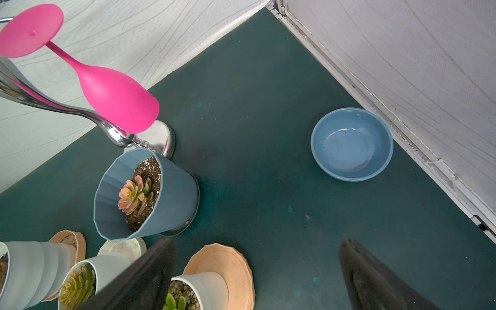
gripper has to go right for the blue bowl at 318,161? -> Yes
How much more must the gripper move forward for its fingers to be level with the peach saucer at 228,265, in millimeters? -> 130 millimeters more.
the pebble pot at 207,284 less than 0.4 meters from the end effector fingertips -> Yes
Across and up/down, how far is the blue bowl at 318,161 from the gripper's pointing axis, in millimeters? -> To line the gripper up with the blue bowl at 318,161 in its own frame, it should move 111 millimeters to the right and 58 millimeters down.
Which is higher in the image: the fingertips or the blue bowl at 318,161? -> The blue bowl at 318,161 is higher in the image.
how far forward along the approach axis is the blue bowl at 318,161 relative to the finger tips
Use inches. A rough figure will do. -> About 8 inches, forward only.
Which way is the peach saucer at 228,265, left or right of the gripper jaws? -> left
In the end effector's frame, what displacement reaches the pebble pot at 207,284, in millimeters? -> You'd move 70 millimeters to the left, 194 millimeters down and 89 millimeters forward.
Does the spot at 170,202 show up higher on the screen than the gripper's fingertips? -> Yes.
